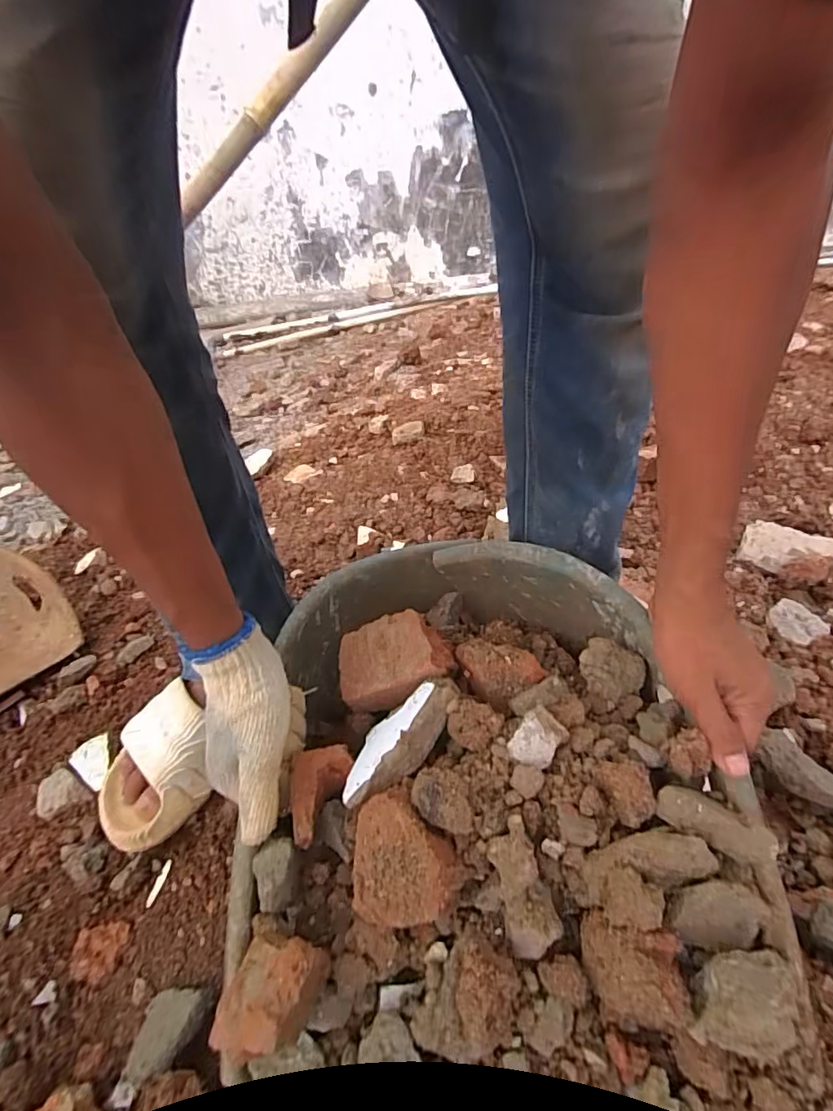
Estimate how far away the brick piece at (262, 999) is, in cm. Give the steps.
Edge pixels: (299, 937), (237, 1062)
Actual size ≈ 8.0 cm
Size in pixels = √((299 − 237)² + (1062 − 937)²) = 140 px
Focal length ≈ 520 px
Depth = focal length × actual size / size in pixels = 520 × 8.0 / 140 = 29.7 cm
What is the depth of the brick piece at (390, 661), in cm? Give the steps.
Edge pixels: (341, 696), (445, 640)
Actual size ≈ 9.9 cm
Size in pixels = √((445 − 341)² + (696 − 640)²) = 118 px
Depth = focal length × actual size / size in pixels = 520 × 9.9 / 118 = 43.6 cm
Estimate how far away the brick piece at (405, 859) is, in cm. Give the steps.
Edge pixels: (400, 788), (400, 930)
Actual size ≈ 8.7 cm
Size in pixels = 930 − 788 = 142 px
Depth = focal length × actual size / size in pixels = 520 × 8.7 / 142 = 31.9 cm
